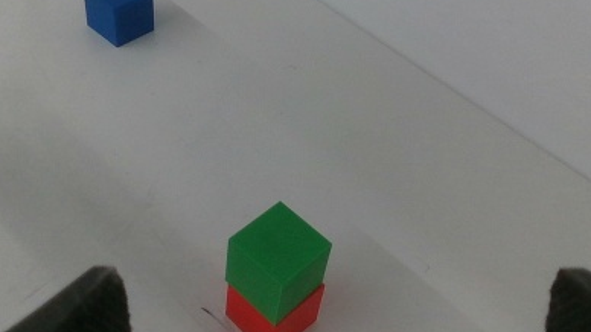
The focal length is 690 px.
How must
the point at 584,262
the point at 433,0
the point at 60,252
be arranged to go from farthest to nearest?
the point at 433,0, the point at 584,262, the point at 60,252

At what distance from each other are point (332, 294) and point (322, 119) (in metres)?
0.204

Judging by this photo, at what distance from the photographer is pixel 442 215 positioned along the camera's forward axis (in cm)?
63.0

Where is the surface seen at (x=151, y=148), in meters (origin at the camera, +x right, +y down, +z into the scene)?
(-0.134, -0.016, 0.640)

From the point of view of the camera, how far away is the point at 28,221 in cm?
56.7

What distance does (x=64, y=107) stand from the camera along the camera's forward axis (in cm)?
66.1

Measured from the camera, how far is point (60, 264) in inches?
21.38

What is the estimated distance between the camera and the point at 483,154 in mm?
690

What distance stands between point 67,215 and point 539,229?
0.416 metres

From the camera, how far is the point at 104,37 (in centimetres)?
73.5

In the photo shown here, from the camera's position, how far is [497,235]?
2.044 ft

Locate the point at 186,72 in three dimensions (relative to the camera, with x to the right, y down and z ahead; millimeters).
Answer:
(-114, -98, 717)

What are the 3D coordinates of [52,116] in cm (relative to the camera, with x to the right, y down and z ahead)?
(-23.0, -4.7, 65.1)

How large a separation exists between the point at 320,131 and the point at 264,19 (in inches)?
7.41

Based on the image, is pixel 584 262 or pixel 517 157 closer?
pixel 584 262

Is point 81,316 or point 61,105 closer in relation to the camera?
point 81,316

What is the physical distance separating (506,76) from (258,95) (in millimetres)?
254

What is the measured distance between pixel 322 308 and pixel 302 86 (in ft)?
0.873

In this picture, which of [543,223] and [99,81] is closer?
[543,223]

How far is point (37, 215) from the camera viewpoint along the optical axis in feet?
1.878

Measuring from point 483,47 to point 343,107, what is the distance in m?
0.155

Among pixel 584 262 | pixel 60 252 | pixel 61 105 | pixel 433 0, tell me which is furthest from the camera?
pixel 433 0

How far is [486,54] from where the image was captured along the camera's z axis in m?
0.701
